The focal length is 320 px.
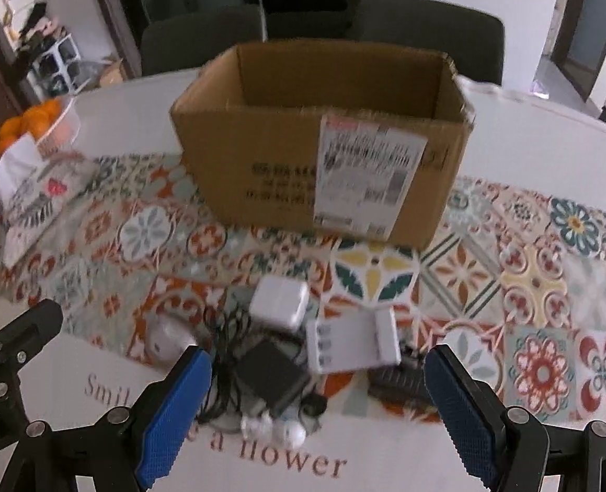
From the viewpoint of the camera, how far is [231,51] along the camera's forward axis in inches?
12.04

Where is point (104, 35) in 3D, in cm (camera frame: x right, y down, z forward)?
(-114.5, -121.8, 128.8)

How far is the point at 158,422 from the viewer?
7.3 centimetres

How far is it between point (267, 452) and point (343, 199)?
0.227 meters

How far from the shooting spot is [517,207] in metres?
0.337

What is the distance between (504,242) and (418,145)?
0.626 feet

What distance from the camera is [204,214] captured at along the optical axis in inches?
14.72

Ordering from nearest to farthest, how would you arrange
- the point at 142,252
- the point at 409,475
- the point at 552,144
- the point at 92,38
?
1. the point at 409,475
2. the point at 142,252
3. the point at 552,144
4. the point at 92,38

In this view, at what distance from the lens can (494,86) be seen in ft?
1.624

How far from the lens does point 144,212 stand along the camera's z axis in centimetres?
38.8

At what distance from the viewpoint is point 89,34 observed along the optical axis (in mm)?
1267

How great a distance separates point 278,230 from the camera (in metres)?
0.349

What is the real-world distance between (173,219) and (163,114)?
281mm

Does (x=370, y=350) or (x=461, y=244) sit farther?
(x=461, y=244)

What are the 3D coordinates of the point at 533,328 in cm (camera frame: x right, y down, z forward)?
(23.0, 8.0, 25.5)

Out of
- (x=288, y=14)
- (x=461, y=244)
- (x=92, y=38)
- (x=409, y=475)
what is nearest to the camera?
(x=409, y=475)

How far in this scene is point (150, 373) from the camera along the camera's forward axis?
0.273 m

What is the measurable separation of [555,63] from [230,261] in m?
3.882

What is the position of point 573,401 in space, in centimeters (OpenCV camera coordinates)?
(26.7, 15.0, 20.5)

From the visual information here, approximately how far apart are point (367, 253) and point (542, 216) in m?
0.243

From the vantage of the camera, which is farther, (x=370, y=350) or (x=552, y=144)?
(x=552, y=144)

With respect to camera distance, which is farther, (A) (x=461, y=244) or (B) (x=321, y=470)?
(A) (x=461, y=244)

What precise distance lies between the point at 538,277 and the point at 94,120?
2.795 ft
